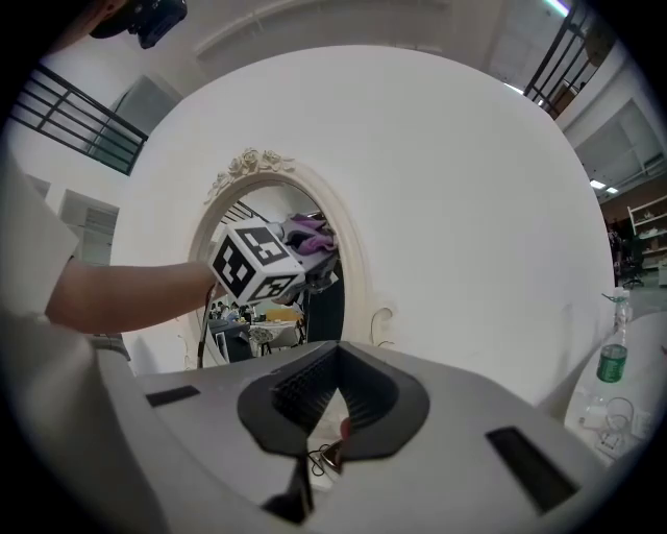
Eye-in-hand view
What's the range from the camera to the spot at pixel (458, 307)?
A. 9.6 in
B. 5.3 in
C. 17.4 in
A.
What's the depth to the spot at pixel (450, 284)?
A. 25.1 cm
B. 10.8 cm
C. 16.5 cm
A.
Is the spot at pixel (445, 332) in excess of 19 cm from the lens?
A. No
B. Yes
B.
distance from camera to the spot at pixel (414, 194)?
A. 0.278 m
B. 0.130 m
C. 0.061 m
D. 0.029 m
A.
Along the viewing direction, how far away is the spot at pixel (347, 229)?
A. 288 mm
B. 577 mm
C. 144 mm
A.
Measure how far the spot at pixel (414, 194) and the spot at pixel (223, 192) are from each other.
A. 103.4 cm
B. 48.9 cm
B.
